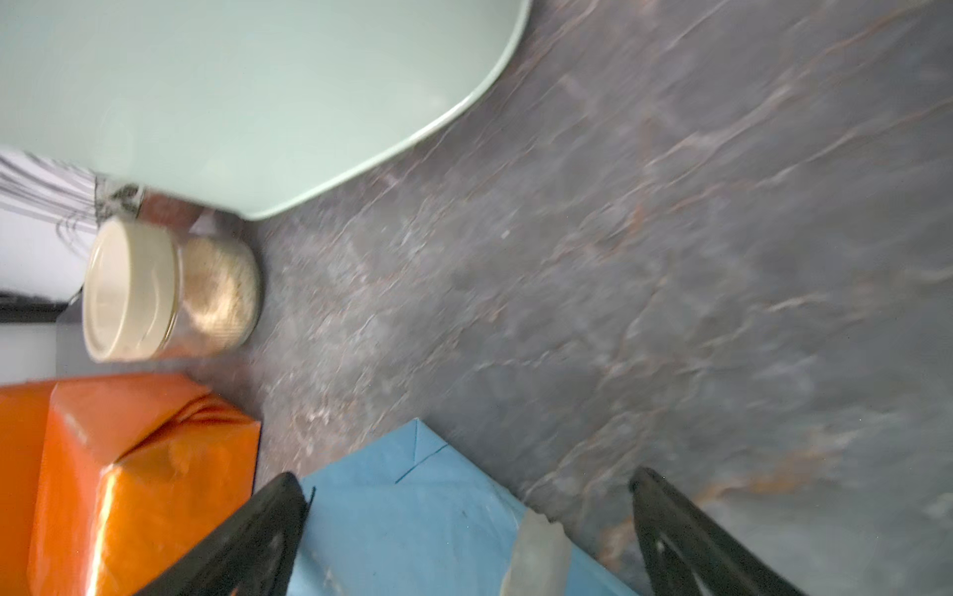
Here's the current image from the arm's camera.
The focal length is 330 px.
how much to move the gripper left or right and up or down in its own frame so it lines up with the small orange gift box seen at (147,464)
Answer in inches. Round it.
left 7 inches, down 3 inches
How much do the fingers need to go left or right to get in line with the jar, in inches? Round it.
left 7 inches
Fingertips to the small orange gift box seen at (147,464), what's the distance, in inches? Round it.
about 8 inches
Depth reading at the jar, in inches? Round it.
about 8 inches
